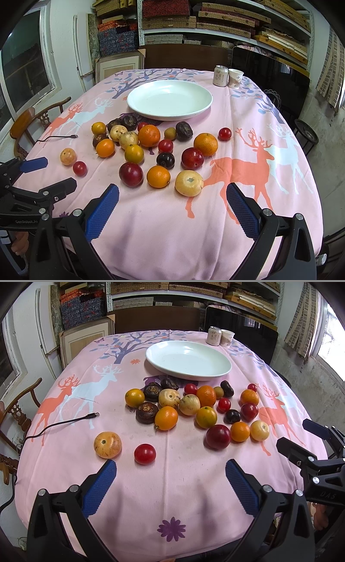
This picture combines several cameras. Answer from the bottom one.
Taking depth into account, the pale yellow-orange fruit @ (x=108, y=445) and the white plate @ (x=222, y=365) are 14.8 in apart.
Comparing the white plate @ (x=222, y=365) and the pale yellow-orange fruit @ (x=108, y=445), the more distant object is the white plate.
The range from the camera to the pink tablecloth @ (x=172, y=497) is 6.2 in.
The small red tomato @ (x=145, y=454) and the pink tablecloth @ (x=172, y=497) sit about 2.8 in from each other.
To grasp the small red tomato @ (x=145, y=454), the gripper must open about 1.2 in.
